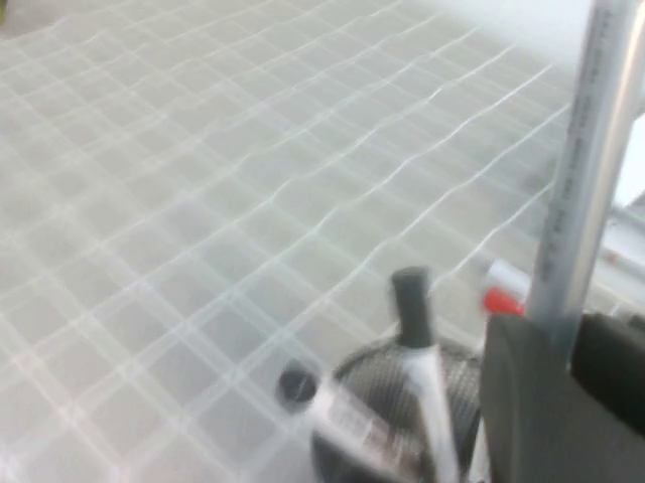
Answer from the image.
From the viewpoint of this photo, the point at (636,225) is 40 centimeters away.
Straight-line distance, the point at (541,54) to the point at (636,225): 28 centimeters.
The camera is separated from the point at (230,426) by 34 centimeters.
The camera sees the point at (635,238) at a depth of 40 centimeters.
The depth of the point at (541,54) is 62 centimeters.
